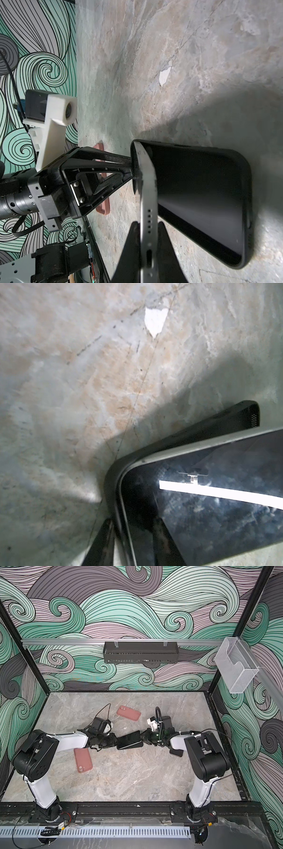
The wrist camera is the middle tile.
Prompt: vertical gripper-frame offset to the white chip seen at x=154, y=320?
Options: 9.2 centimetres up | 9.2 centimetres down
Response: 9.2 centimetres up

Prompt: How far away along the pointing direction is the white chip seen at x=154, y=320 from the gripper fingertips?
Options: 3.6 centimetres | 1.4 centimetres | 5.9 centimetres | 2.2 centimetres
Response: 5.9 centimetres

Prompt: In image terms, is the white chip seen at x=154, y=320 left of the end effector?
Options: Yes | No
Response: No

